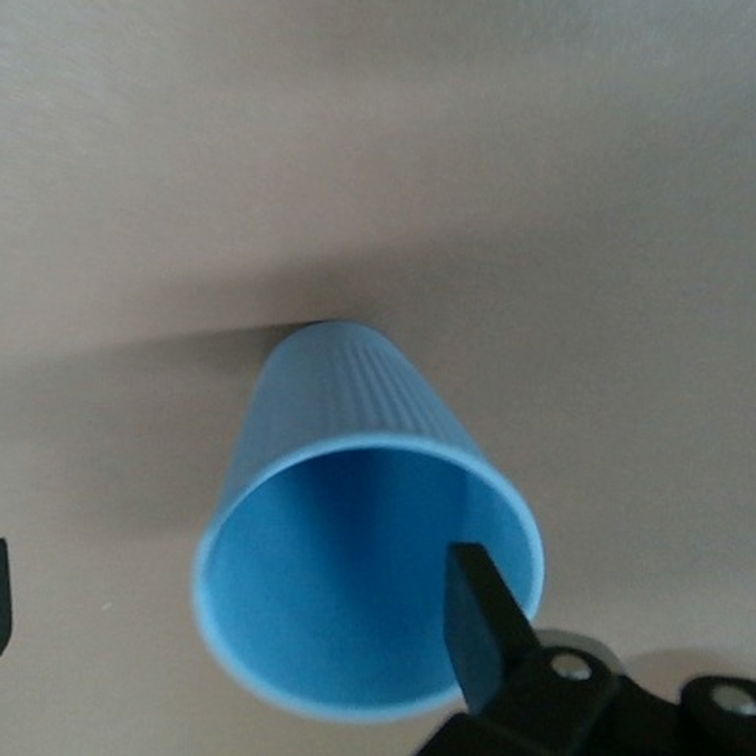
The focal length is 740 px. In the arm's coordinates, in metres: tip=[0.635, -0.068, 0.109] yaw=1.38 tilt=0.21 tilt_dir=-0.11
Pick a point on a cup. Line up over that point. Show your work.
Cup: at (357, 478)
Going straight down, the gripper lands at: (231, 513)
Error right in the picture ≈ 0.043 m
Error up in the picture ≈ -0.031 m (as if seen from straight overhead; perspective puts the point's pixel above the landing spot)
Picture right, in the arm's axes = (cos(yaw), sin(yaw)) = (cos(1.38), sin(1.38)) = (0.190, 0.982)
Picture up, in the arm's axes = (-sin(yaw), cos(yaw)) = (-0.982, 0.190)
Move = error right × picture right + error up × picture up = 0.043 × (0.190, 0.982) + (-0.031) × (-0.982, 0.190) = (0.039, 0.036) m
Target = tip + move = (0.635, -0.068) + (0.039, 0.036) = (0.674, -0.032) m
Distance to move = √(0.039² + 0.036²) = 0.053 m
Lined up before the move (within 0.02 m)? 0.053 ≥ 0.02, so no
